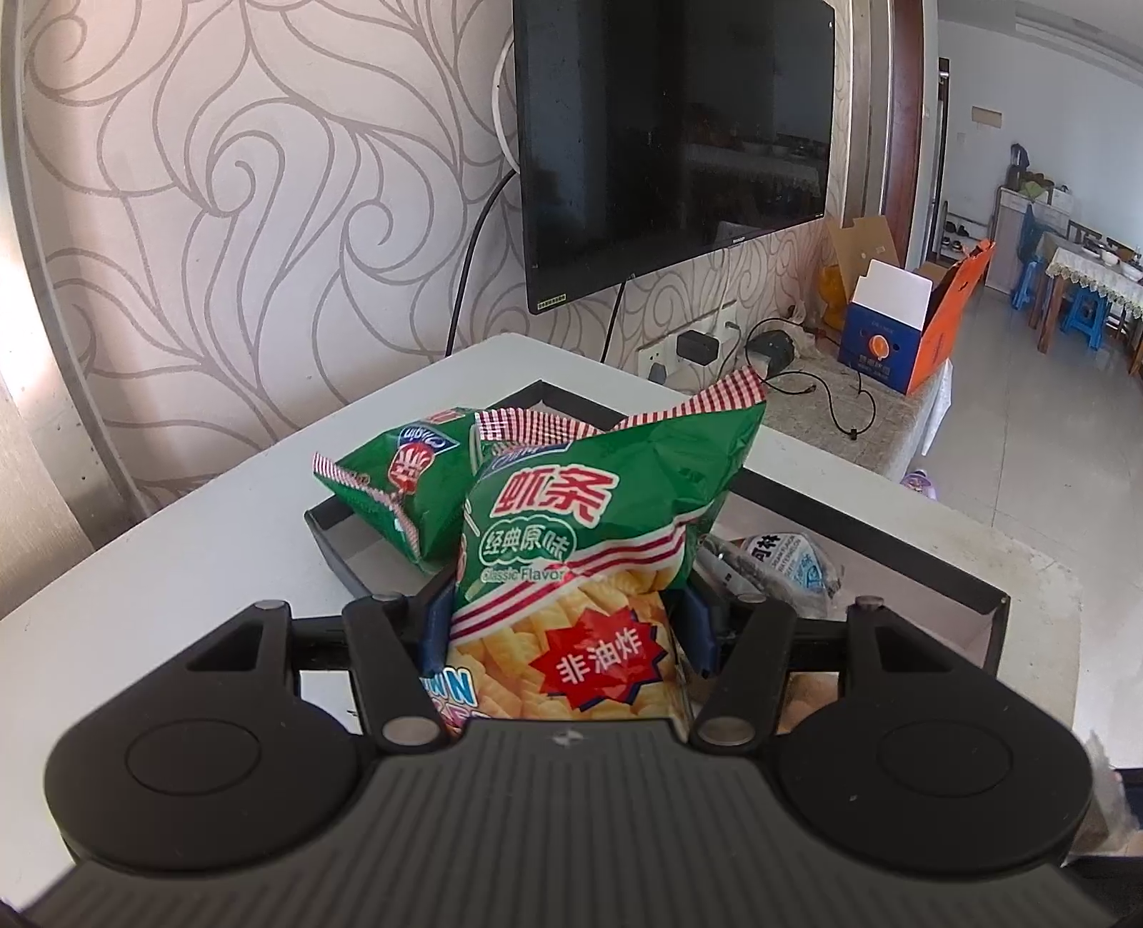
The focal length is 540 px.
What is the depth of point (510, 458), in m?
0.140
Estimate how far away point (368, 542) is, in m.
0.275
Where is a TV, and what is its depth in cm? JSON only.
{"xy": [676, 127], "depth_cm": 60.2}
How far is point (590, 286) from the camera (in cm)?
61.8
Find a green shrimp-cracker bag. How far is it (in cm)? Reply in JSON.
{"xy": [573, 540], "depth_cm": 11.3}
